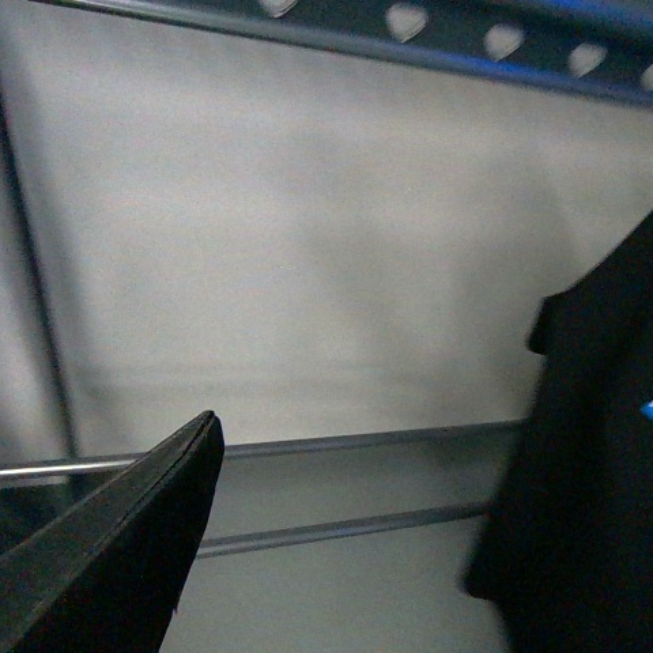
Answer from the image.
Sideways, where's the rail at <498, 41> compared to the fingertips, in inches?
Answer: 1.9 inches to the right, roughly.
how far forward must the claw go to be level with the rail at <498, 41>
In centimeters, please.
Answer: 24.1 centimeters.
